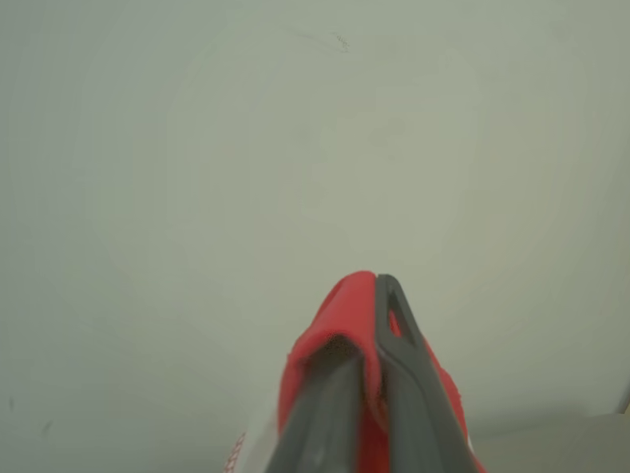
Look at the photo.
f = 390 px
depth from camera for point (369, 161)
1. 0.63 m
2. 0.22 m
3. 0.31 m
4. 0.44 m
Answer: 4
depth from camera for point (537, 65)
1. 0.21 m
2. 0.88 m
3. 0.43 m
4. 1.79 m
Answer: 3
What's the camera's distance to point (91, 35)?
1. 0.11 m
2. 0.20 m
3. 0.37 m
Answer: 3
